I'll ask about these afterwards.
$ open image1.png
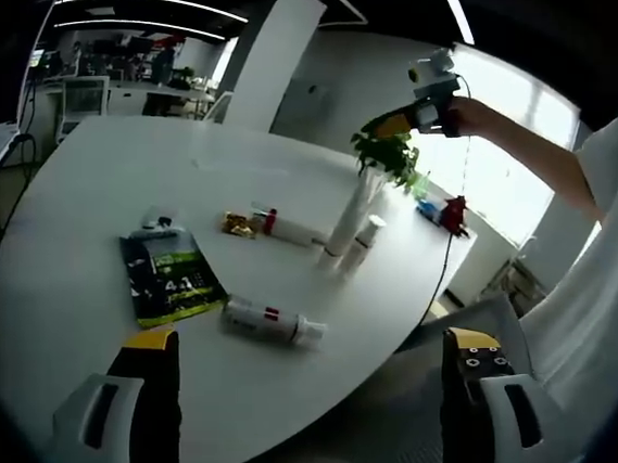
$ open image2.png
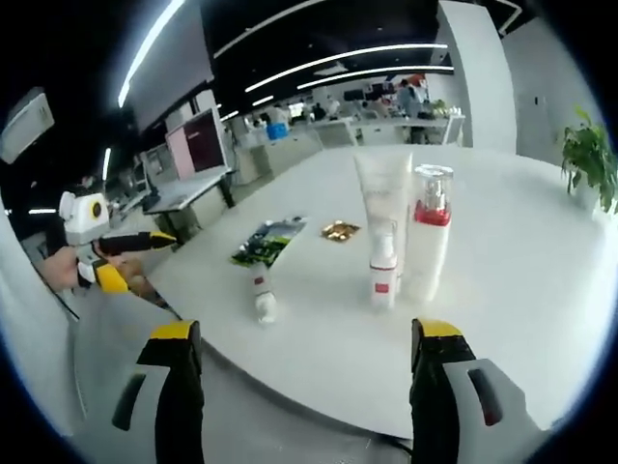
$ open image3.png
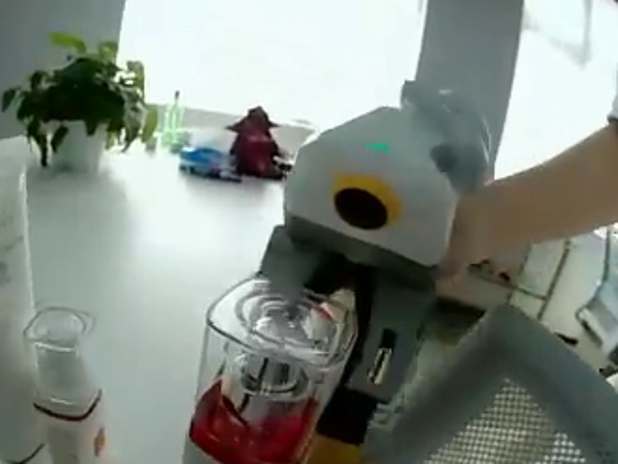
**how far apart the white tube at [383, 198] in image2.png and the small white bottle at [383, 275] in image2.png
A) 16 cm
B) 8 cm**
B

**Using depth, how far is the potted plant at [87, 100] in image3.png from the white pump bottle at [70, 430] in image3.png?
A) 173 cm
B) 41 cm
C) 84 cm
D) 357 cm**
C

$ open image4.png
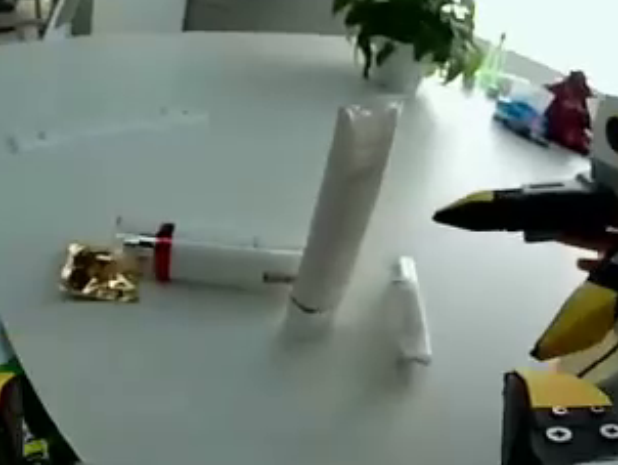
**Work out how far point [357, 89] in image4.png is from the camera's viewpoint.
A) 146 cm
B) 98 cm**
B

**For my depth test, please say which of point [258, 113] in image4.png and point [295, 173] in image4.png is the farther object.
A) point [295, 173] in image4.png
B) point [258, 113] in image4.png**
B

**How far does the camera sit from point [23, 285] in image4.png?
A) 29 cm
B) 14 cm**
A

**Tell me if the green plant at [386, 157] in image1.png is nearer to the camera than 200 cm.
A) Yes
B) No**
A

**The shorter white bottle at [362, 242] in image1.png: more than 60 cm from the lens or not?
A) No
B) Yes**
A

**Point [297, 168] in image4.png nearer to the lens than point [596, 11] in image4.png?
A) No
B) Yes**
B

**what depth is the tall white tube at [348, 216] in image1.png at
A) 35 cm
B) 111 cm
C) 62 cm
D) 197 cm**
A

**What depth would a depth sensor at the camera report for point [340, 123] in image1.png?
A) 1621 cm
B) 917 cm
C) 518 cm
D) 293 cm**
D

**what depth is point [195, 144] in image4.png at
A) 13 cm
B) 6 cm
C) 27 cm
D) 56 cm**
D

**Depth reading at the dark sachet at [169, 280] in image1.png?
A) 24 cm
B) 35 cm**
A

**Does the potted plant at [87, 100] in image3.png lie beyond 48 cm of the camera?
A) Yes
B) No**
A

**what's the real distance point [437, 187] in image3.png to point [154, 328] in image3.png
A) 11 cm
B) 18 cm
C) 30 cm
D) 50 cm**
C

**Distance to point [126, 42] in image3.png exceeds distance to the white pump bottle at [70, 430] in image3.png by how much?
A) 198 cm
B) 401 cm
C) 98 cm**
A

